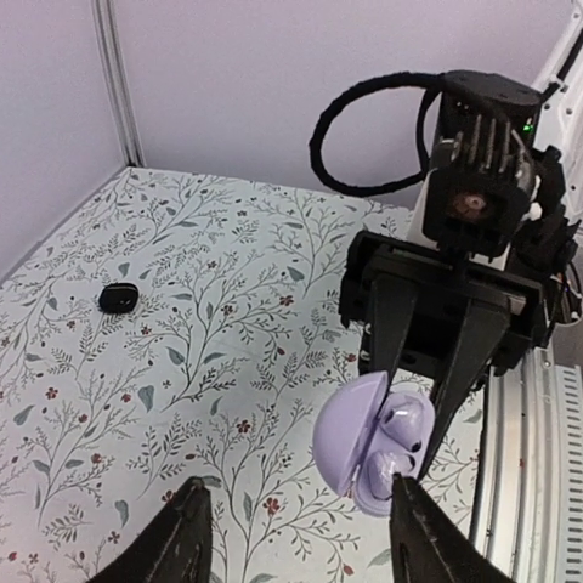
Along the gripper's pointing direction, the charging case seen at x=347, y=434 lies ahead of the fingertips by 33 mm.
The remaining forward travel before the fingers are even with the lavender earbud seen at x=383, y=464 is 29 mm.
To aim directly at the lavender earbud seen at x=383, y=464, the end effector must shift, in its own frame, down.
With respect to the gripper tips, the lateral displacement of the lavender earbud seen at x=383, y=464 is 28 mm to the right.
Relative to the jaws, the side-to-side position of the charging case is 15 mm to the right.
